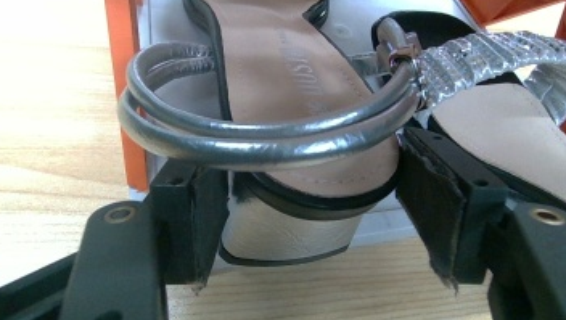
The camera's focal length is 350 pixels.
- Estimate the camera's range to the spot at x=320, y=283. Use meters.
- 0.139 m
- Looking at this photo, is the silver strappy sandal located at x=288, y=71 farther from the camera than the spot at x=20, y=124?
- No
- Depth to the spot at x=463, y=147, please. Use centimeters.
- 16.3 cm
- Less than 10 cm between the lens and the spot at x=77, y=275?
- Yes
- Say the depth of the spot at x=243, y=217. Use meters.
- 0.092 m
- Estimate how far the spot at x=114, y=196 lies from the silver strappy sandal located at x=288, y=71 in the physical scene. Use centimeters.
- 8.6 cm
